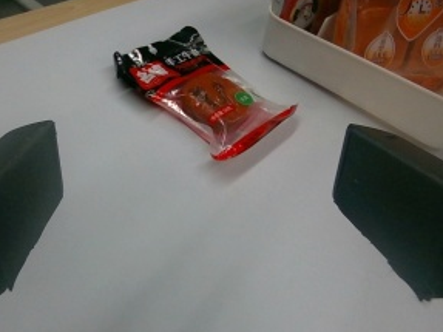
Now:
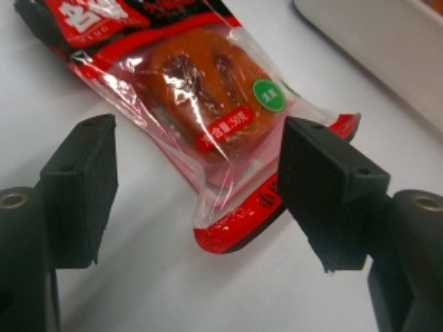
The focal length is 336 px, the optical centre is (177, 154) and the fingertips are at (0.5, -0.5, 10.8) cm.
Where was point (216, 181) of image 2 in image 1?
[219, 136]
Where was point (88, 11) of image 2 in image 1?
[149, 73]
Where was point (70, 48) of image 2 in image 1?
[144, 90]
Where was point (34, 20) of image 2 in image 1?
[127, 80]
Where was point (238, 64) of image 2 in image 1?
[226, 86]
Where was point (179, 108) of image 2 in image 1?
[198, 108]
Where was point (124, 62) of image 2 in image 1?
[170, 92]
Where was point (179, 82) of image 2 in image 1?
[197, 97]
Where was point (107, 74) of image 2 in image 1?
[163, 99]
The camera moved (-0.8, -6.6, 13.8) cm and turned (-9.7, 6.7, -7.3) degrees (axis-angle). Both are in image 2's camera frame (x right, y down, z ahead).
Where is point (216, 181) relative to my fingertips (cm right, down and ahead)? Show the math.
Match in image 1: (219, 136)
Lens distortion: small
With the camera's turn undone = (219, 136) rotated by (9.7, -6.7, 7.3) degrees = (186, 81)
Disparity in y = 81 − 181 = -100 px
Pixels from centre = 81 − 154 = -73 px
Depth = (focal length × move down − pixels from centre × move ahead) ÷ disparity = (336 × (-6.6) − (-73) × 13.8) ÷ (-100) = (-2217.6 − (-1007.4)) ÷ (-100) = -1210.2 ÷ (-100) = 12.1 cm
Right of the camera = (x − centre x) × depth ÷ focal length = (216 − 177) × 12.1 ÷ 336 = 1.4 cm
Down from the camera = (y − centre y) × depth ÷ focal length = (181 − 154) × 12.1 ÷ 336 = 1.0 cm
Offset = (right, down, depth) − fingertips = (1.4, 1.0, 12.1) − (0.5, -0.5, 10.8) = (0.9, 1.5, 1.3) cm
If I closed now, would that point be between the fingertips? maybe
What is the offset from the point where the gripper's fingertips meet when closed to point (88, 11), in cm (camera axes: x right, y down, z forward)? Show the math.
Match in image 1: (149, 73)
Lens distortion: small
With the camera's turn undone = (149, 73) rotated by (9.7, -6.7, 7.3) degrees = (121, 2)
Disparity in x = 121 − 88 = 33 px
Pixels from centre = 121 − 177 = -56 px
Depth = (focal length × move right − pixels from centre × move ahead) ÷ disparity = (336 × (-0.8) − (-56) × 13.8) ÷ 33 = (-268.8 − (-772.8)) ÷ 33 = 504 ÷ 33 = 15.3 cm
Right of the camera = (x − centre x) × depth ÷ focal length = (88 − 177) × 15.3 ÷ 336 = -4.1 cm
Down from the camera = (y − centre y) × depth ÷ focal length = (11 − 154) × 15.3 ÷ 336 = -6.5 cm
Offset = (right, down, depth) − fingertips = (-4.1, -6.5, 15.3) − (0.5, -0.5, 10.8) = (-4.6, -6.0, 4.5) cm
If I closed now, would that point be between the fingertips? no
